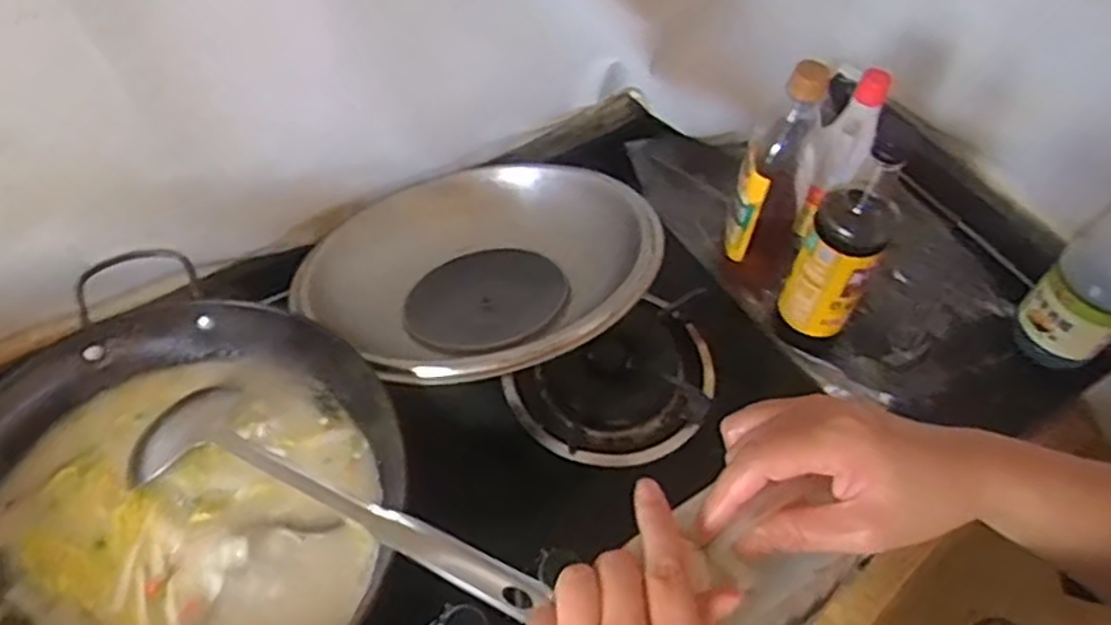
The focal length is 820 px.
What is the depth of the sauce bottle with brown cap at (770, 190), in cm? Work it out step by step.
Edge pixels: (801, 60), (750, 290)
Physical span ~ 24.0 cm
Span in the image = sqrt((801 - 750)**2 + (290 - 60)**2) = 236 px
Distance = focal length * physical span / span in the image = 820 * 24.0 / 236 = 83.4 cm
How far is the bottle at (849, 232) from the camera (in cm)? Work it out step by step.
Edge pixels: (897, 143), (791, 344)
Physical span ~ 21.5 cm
Span in the image = sqrt((897 - 791)**2 + (344 - 143)**2) = 227 px
Distance = focal length * physical span / span in the image = 820 * 21.5 / 227 = 77.7 cm
